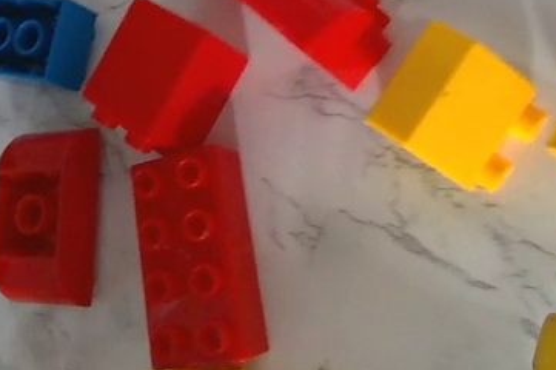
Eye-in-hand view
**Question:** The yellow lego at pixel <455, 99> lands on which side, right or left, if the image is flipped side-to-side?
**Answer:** Left

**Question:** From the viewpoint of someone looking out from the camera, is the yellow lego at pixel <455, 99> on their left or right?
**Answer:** Right

